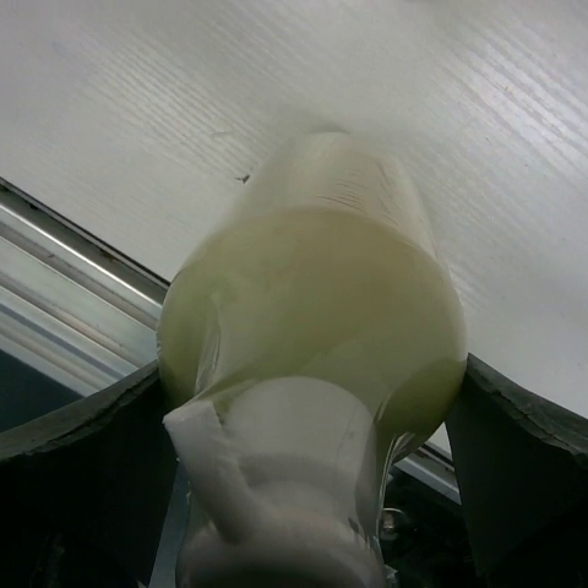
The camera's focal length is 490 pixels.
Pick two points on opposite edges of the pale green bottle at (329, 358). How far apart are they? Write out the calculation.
Real size ≈ 7.8 cm
Opposite edges: (158, 358), (466, 358)
Apparent size = 466 - 158 = 308 px
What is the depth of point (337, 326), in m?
0.108
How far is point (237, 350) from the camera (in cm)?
10.1
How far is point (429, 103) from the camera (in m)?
0.221
